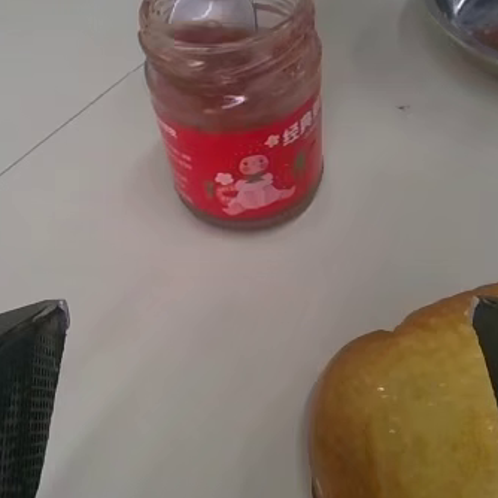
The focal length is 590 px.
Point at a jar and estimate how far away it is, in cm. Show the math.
Location: (237, 94)
Opposite edges: (154, 108), (320, 78)
Size in pixels = sqrt((320 - 154)^2 + (108 - 78)^2) = 169 px
True size ≈ 5.5 cm
Distance = focal length * true size / size in pixels = 590 * 5.5 / 169 = 19.2 cm
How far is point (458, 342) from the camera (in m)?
0.16
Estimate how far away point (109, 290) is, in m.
0.21
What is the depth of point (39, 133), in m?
0.27
